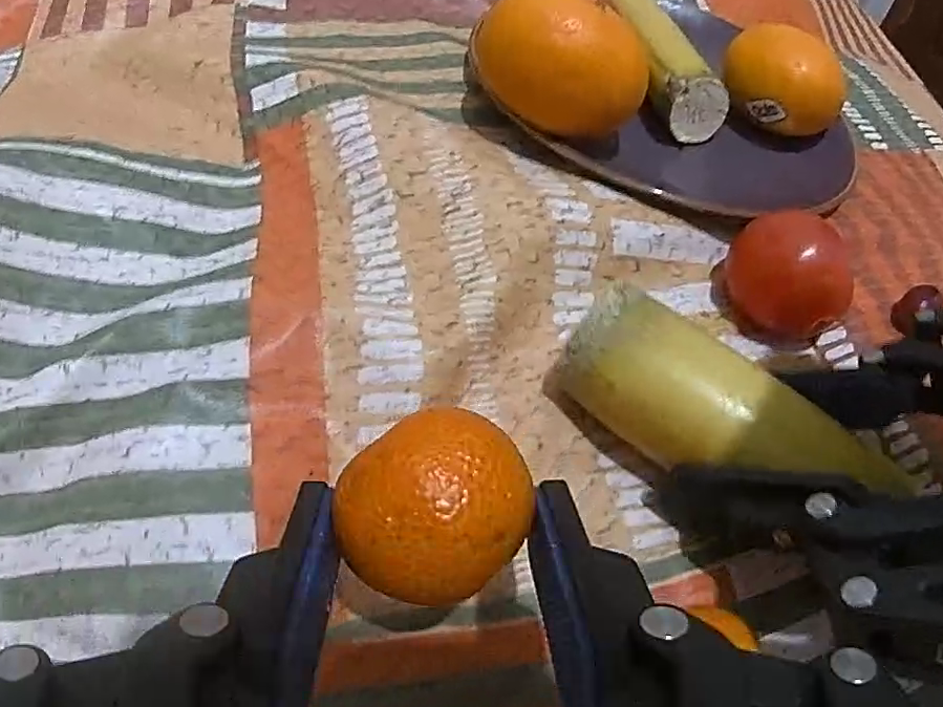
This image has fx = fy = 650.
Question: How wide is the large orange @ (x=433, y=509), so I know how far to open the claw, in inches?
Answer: The large orange @ (x=433, y=509): about 1.4 inches.

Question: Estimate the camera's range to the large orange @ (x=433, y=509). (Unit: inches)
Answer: Estimated at 3.9 inches.

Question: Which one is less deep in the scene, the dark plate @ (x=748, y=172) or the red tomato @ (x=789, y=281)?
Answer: Closer: the red tomato

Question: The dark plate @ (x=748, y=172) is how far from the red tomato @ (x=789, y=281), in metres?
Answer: The distance is about 0.090 metres.

